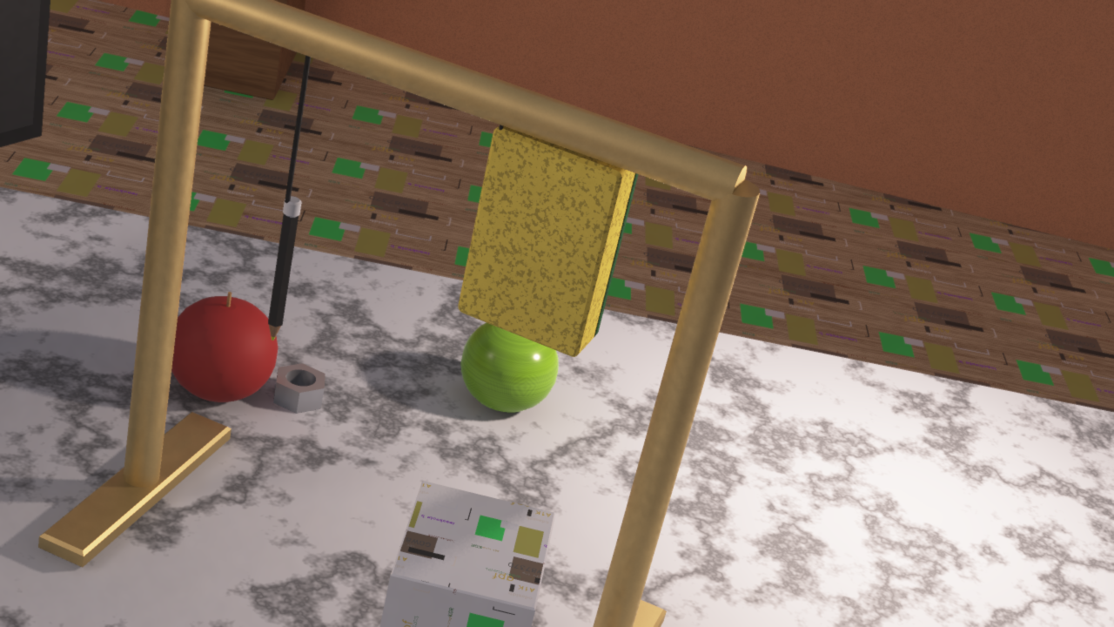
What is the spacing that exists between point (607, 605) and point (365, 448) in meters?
0.26

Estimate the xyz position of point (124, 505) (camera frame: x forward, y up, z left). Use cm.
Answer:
(102.4, -11.3, 25.6)

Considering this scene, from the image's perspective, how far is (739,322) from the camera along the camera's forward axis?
3.06m

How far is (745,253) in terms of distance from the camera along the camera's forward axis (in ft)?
10.82

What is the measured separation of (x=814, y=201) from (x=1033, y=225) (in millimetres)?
493

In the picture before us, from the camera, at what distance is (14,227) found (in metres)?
1.30

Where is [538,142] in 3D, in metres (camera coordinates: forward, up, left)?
(0.859, 0.085, 0.009)

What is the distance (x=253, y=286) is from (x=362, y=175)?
1976 mm

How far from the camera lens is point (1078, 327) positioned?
331.9 cm

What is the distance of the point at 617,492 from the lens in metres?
1.16

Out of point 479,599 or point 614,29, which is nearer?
point 479,599

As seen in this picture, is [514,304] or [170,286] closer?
[514,304]

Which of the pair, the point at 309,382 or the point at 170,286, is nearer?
the point at 170,286

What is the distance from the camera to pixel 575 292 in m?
0.88

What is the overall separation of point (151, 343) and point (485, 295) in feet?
0.70

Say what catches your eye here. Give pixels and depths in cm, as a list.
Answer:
- nut [299,387]: 116.0 cm

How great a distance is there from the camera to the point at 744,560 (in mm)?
1124

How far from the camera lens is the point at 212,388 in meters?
1.13
